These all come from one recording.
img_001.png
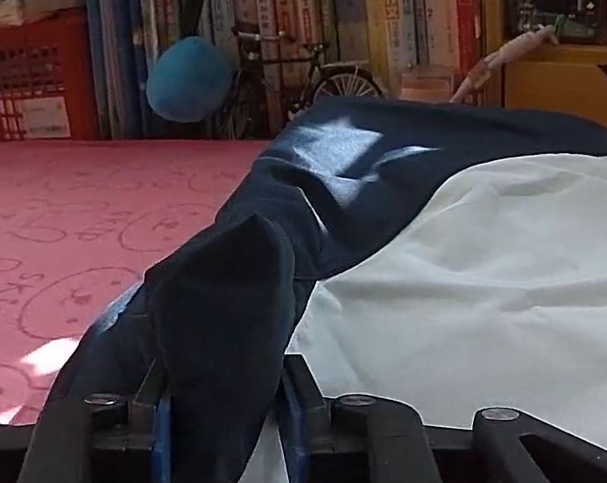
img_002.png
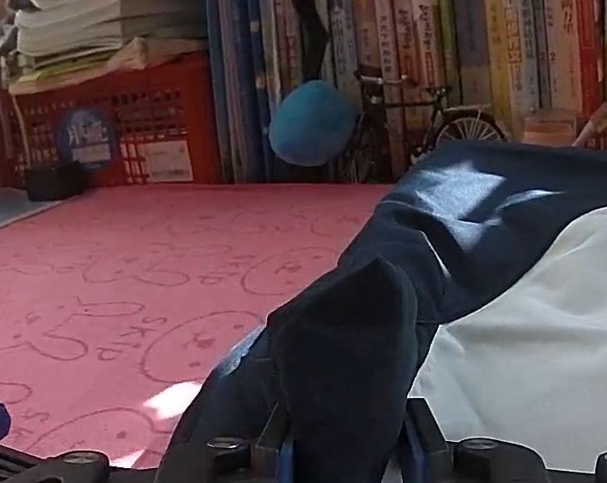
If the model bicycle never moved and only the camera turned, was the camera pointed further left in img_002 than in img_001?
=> yes
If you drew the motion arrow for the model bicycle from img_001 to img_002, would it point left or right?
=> right
